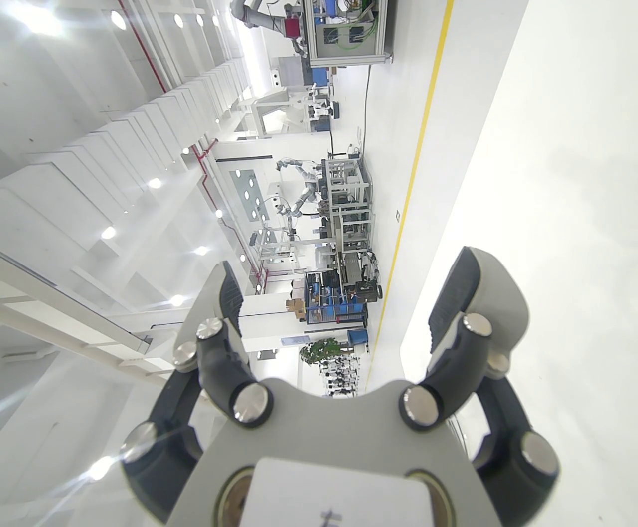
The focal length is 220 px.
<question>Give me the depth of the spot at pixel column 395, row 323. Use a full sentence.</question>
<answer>From where the picture was taken, the spot at pixel column 395, row 323 is about 334 centimetres away.</answer>
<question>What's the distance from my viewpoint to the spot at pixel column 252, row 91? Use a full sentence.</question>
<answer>The camera sees the spot at pixel column 252, row 91 at a depth of 584 centimetres.</answer>
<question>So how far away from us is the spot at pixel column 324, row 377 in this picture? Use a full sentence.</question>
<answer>Along the camera's viewing axis, the spot at pixel column 324, row 377 is 665 centimetres out.</answer>
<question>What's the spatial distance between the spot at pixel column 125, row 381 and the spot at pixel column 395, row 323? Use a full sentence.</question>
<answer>distance from the spot at pixel column 125, row 381 to the spot at pixel column 395, row 323 is roughly 511 centimetres</answer>
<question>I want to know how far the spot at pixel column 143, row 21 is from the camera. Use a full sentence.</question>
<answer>The distance between the lens and the spot at pixel column 143, row 21 is 337 centimetres.</answer>
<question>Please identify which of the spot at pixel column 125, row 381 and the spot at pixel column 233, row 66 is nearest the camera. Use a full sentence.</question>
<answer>Comparing how far the spot at pixel column 125, row 381 and the spot at pixel column 233, row 66 are from the camera, the nearer is the spot at pixel column 125, row 381.</answer>
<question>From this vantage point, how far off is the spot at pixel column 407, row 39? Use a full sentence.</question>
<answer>Looking through the camera, the spot at pixel column 407, row 39 is about 212 centimetres away.</answer>
